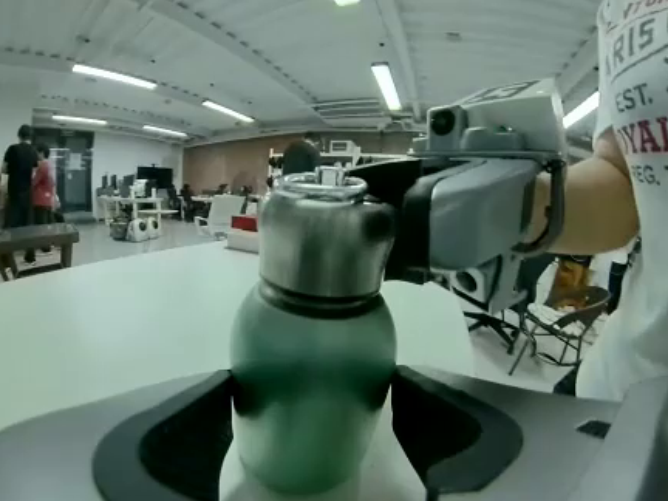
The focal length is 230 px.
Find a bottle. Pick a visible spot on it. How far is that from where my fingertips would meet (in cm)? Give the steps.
Where the fingertips would meet: pixel (326, 364), depth: about 11.0 cm
Bottle: pixel (313, 333), depth: about 8.2 cm
Ahead = object depth - fingertip depth = 8.2 - 11.0 = -2.8 cm
Right of the fingertips: about -0.7 cm
Down from the fingertips: about -2.6 cm
Distance = sqrt(ahead^2 + right^2 + down^2) = sqrt((-2.8)^2 + (-0.7)^2 + (-2.6)^2) = 3.9 cm
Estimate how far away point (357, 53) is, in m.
2.479
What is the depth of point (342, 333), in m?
0.082
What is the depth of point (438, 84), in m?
2.826
